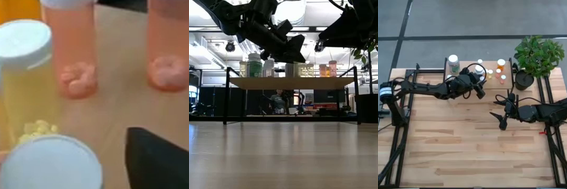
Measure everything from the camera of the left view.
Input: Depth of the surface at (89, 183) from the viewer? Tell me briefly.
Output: The surface at (89, 183) sits 9 centimeters from the camera.
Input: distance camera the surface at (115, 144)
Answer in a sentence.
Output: The surface at (115, 144) has a depth from the camera of 19 centimeters.
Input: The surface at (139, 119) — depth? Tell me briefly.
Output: The depth at the surface at (139, 119) is 20 centimeters.
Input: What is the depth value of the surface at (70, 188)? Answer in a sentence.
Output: In this image, the depth of the surface at (70, 188) is roughly 9 centimeters.
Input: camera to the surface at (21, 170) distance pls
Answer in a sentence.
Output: The camera sees the surface at (21, 170) at a depth of 10 centimeters.
